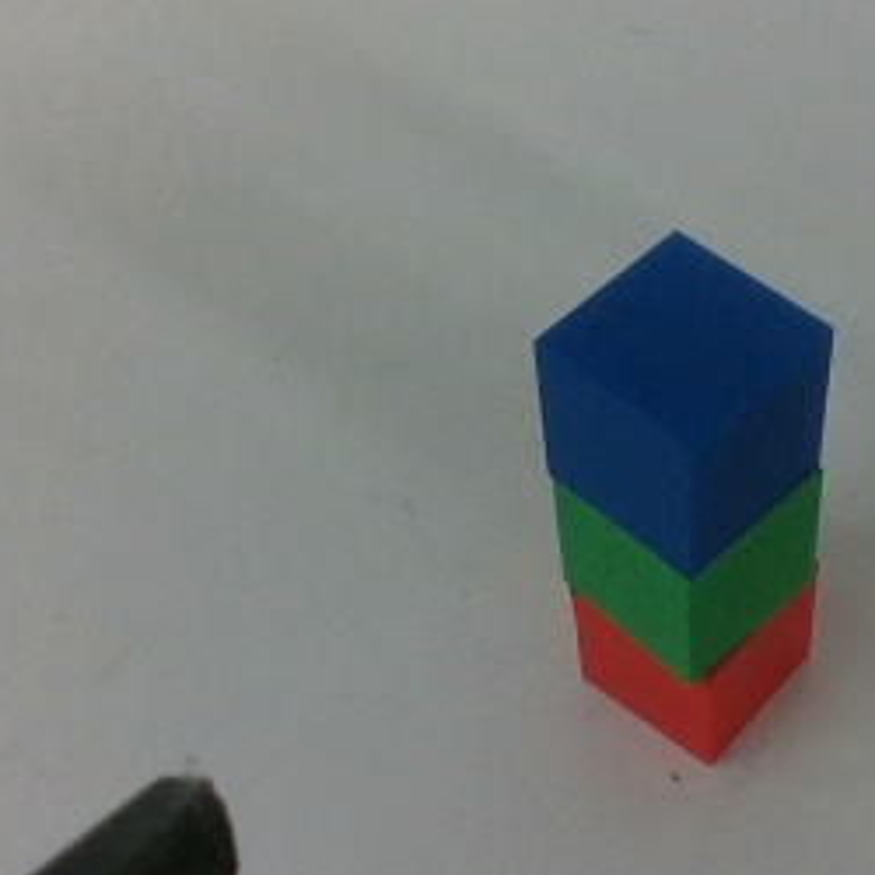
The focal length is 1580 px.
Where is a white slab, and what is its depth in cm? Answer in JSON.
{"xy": [29, 488], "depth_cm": 52.2}
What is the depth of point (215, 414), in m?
0.539
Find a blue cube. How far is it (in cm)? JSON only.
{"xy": [684, 362], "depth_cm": 35.3}
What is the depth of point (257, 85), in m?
0.648
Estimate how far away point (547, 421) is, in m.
0.375
